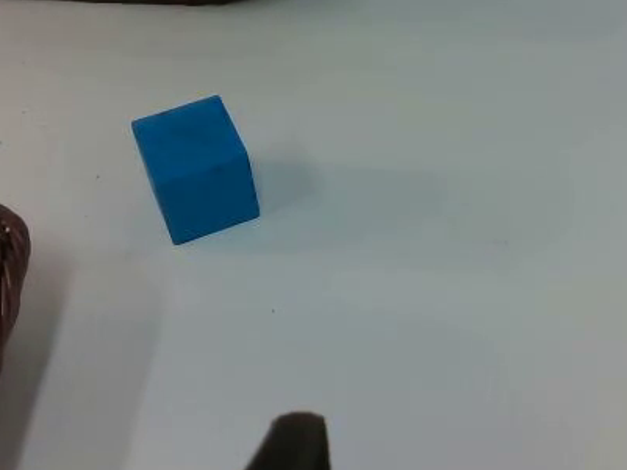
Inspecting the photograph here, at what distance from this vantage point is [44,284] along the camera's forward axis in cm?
50.0

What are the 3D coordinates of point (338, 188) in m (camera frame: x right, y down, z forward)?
(0.014, -0.026, 0.526)

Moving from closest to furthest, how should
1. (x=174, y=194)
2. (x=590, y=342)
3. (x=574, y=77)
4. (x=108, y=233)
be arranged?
(x=590, y=342) < (x=174, y=194) < (x=108, y=233) < (x=574, y=77)

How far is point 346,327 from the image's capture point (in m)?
0.467

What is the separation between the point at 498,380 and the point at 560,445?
0.041 metres

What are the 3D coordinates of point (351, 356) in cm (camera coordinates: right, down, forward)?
(1.8, 5.8, 45.5)

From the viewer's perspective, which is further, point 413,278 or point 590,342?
point 413,278

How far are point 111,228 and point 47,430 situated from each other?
0.392ft

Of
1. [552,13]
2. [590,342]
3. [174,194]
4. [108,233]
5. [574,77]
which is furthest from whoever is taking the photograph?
[552,13]

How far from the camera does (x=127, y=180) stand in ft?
1.782

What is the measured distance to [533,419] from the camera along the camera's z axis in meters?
0.425

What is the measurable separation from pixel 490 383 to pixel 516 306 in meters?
0.046

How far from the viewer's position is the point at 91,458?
43.5cm

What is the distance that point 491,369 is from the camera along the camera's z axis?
1.456 ft

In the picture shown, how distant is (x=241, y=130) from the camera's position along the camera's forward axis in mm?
562

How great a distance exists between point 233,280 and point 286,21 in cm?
21.2

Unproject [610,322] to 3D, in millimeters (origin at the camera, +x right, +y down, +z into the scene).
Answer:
(143, 42, 454)

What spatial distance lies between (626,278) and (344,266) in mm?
142

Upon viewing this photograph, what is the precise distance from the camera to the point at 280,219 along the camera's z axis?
0.515 metres

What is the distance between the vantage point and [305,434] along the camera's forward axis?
0.354 feet

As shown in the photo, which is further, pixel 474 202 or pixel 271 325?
pixel 474 202

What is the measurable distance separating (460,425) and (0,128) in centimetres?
32.8

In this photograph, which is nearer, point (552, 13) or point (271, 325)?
point (271, 325)
